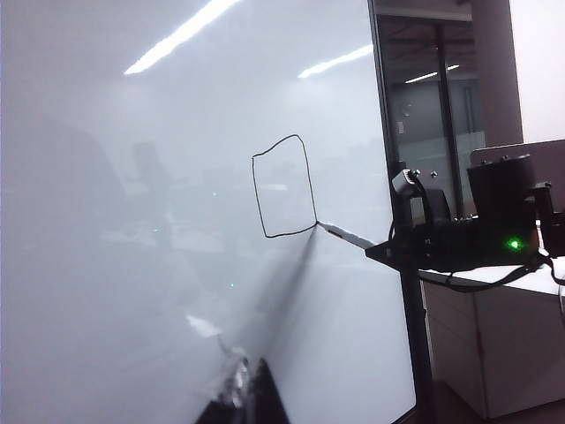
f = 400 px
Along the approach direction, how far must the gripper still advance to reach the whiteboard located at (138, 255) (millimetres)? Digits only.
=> 300
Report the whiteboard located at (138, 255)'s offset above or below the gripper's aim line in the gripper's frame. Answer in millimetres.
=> down 178
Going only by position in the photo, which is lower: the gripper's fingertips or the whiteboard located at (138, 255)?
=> the gripper's fingertips
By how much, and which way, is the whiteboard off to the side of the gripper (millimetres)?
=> left 162
